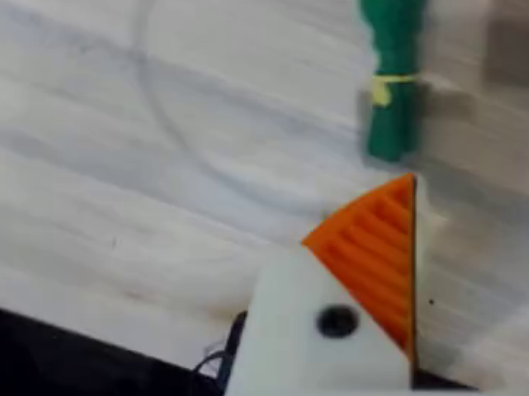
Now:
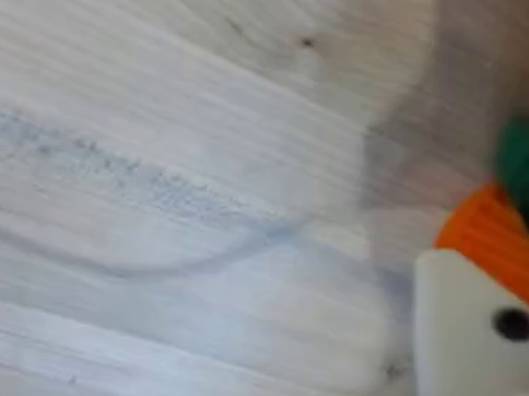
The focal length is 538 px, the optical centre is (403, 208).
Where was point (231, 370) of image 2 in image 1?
[213, 230]
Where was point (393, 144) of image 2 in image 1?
[276, 40]
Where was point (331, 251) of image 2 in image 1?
[257, 123]
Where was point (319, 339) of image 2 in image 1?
[264, 196]
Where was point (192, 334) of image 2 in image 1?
[186, 201]
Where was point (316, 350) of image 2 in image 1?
[264, 207]
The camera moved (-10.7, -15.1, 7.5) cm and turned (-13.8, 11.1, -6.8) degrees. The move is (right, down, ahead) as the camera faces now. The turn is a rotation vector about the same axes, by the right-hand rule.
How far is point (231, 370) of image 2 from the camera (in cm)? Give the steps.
Same point in image 1: (213, 230)
Lens distortion: small
Without the rotation = (213, 230) rotated by (13.8, -11.1, 6.8) degrees = (85, 62)
Disparity in y = 62 - 370 = -308 px
Pixels from centre = 62 - 208 = -146 px
Depth = (focal length * move down - pixels from centre * move ahead) / disparity = (538 * (-15.1) - (-146) * 7.5) / (-308) = (-8123.8 - (-1095)) / (-308) = -7028.8 / (-308) = 22.8 cm
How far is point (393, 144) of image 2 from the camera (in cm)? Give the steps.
Same point in image 1: (276, 40)
Lens distortion: small
Without the rotation = (276, 40) rotated by (13.8, -11.1, 6.8) degrees = (169, -160)
Disparity in y = -160 - 144 = -304 px
Pixels from centre = -160 - 208 = -368 px
Depth = (focal length * move down - pixels from centre * move ahead) / disparity = (538 * (-15.1) - (-368) * 7.5) / (-304) = (-8123.8 - (-2760)) / (-304) = -5363.8 / (-304) = 17.6 cm
